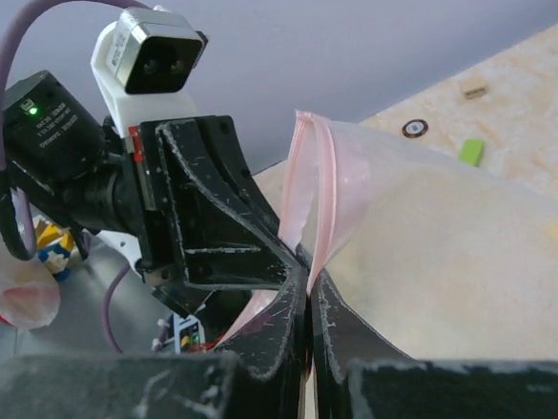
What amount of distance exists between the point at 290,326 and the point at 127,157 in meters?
0.186

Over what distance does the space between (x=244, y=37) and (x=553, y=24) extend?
1.836 feet

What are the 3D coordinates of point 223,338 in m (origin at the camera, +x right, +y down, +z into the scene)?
(-0.067, 0.159, 0.514)

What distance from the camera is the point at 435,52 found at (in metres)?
0.702

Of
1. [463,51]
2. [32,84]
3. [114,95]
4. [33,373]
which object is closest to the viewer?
[33,373]

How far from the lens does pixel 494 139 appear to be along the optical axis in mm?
544

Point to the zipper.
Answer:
(327, 169)

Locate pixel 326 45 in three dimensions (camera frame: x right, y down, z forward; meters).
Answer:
(0.078, -0.262, 0.661)

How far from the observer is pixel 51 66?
0.610 m

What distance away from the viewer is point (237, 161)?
260mm

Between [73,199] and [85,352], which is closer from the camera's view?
[73,199]

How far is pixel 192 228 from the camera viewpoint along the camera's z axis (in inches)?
10.02

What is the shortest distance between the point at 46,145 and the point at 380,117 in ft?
1.714

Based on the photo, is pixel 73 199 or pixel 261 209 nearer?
pixel 261 209

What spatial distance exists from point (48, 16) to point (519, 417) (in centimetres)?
68.0

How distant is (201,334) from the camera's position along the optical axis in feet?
1.801

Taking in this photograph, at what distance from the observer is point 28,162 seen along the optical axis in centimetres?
27.9

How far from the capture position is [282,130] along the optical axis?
0.748 meters
